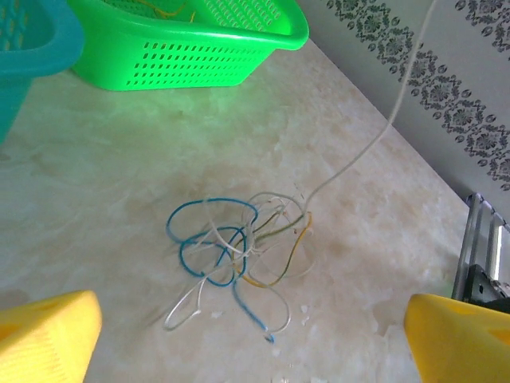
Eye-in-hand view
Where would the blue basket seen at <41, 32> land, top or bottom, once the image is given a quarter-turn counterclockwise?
bottom
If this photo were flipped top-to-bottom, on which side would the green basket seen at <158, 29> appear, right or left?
left
